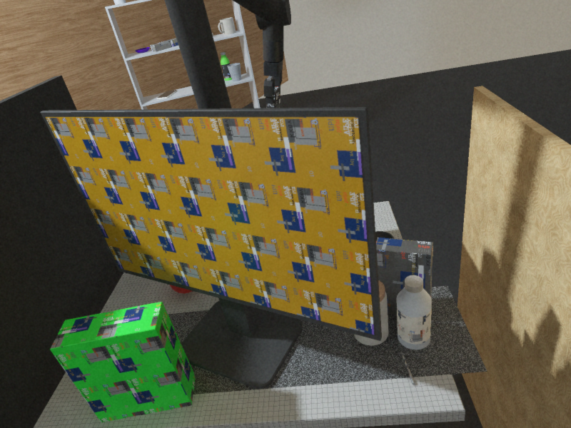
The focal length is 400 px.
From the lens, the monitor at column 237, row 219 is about 61.1 centimeters away.
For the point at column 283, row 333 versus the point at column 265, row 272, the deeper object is the point at column 283, row 333.
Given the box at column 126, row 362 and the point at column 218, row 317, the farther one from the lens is the point at column 218, row 317.
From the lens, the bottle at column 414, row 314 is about 67.6 centimeters away.
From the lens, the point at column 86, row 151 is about 69.7 centimeters away.
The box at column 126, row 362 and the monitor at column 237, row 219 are 28.7 centimeters apart.
